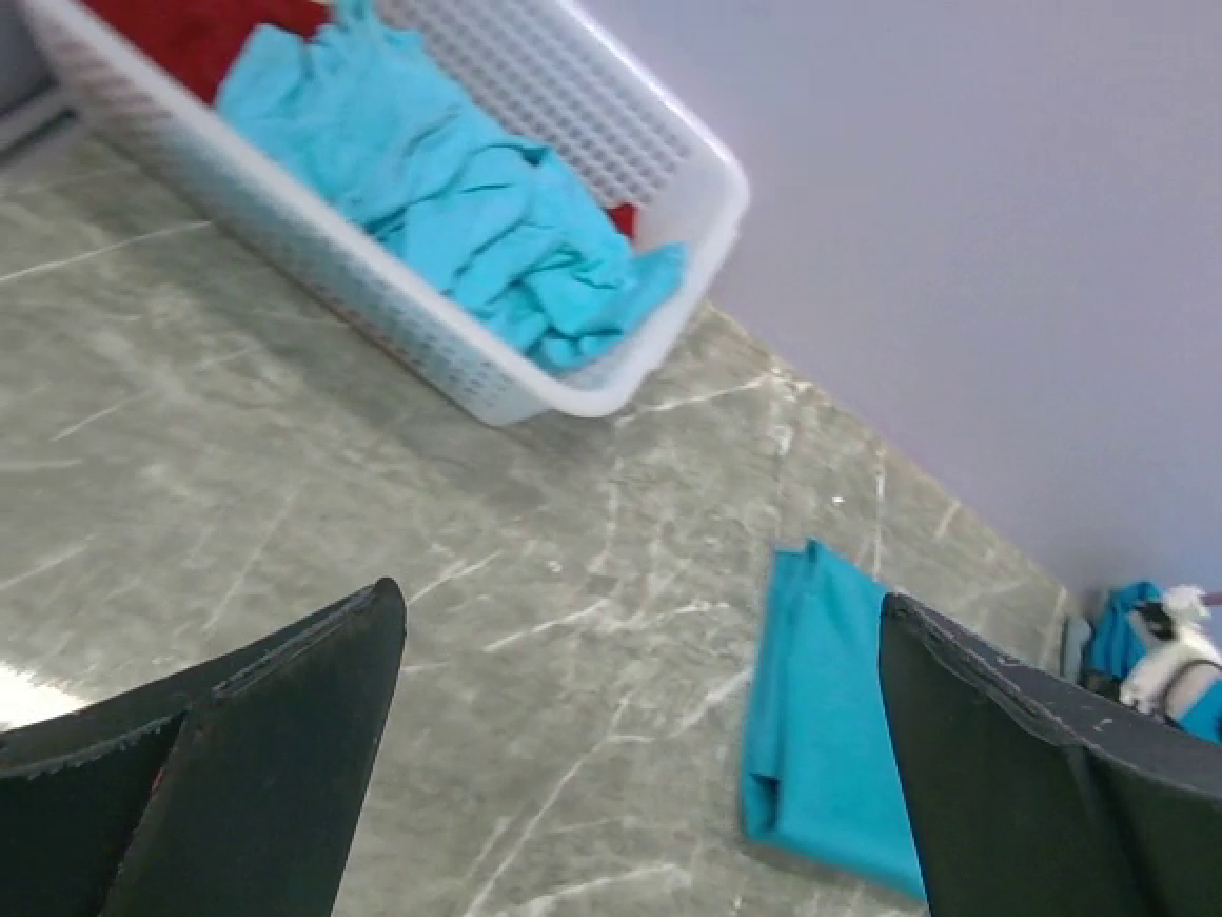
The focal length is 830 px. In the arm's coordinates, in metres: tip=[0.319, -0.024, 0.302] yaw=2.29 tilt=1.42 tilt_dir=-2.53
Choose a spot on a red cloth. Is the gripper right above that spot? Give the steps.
Red cloth: at (194, 41)
Spot straight below the gripper: (287, 811)
Error right in the image ≈ -0.134 m
Error up in the image ≈ 0.331 m
Image right, in the arm's axes = (cos(yaw), sin(yaw)) = (cos(2.29), sin(2.29)) = (-0.659, 0.752)
Image up, in the arm's axes = (-sin(yaw), cos(yaw)) = (-0.752, -0.659)
Move = error right * image right + error up * image up = -0.134 * (-0.659, 0.752) + 0.331 * (-0.752, -0.659) = (-0.161, -0.319) m
Goal = tip + move = (0.319, -0.024) + (-0.161, -0.319) = (0.158, -0.343) m
Length of the move = sqrt((-0.161)^2 + (-0.319)^2) = 0.357 m
Lined up (within 0.02 m)? 0.357 >= 0.02, so no
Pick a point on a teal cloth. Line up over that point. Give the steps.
Teal cloth: at (822, 774)
Spot straight below the gripper: (287, 811)
Error right in the image ≈ 0.281 m
Error up in the image ≈ 0.043 m
Image right, in the arm's axes = (cos(yaw), sin(yaw)) = (cos(2.29), sin(2.29)) = (-0.659, 0.752)
Image up, in the arm's axes = (-sin(yaw), cos(yaw)) = (-0.752, -0.659)
Move = error right * image right + error up * image up = 0.281 * (-0.659, 0.752) + 0.043 * (-0.752, -0.659) = (-0.218, 0.183) m
Goal = tip + move = (0.319, -0.024) + (-0.218, 0.183) = (0.101, 0.159) m
Length of the move = sqrt((-0.218)^2 + 0.183^2) = 0.285 m
Lined up already (within 0.02 m)? 0.285 >= 0.02, so no
